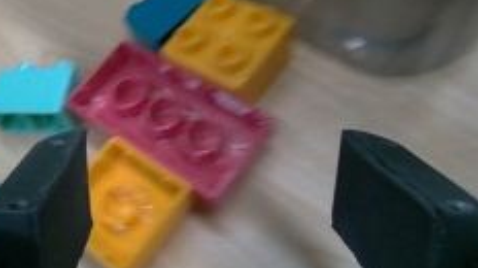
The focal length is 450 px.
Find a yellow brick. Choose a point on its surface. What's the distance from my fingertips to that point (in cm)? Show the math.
Where the fingertips would meet: at (211, 159), depth ≈ 11.2 cm
Yellow brick: at (229, 46), depth ≈ 14.0 cm
Ahead = object depth − fingertip depth = 14.0 − 11.2 = 2.8 cm
Right of the fingertips ≈ 0.8 cm
Down from the fingertips ≈ -3.4 cm
Distance = √(ahead² + right² + down²) = √(2.8² + 0.8² + (-3.4)²) = 4.5 cm
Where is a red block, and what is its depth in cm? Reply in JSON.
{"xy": [194, 128], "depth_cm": 14.1}
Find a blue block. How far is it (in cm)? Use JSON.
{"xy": [159, 13], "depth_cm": 16.3}
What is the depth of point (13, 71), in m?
0.165
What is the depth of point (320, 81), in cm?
15.2
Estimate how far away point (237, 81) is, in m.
0.137
